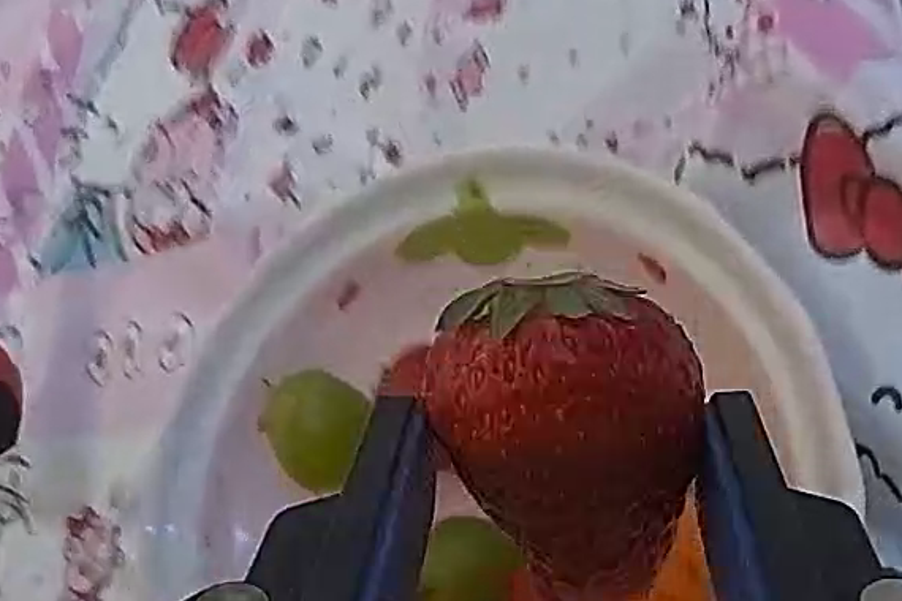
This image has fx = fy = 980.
Q1. Determine whether the strawberry is wider than 0.07 m. Return a boolean.
A1. False

Q2. How far back from the lens is the strawberry?
A2. 0.111 m

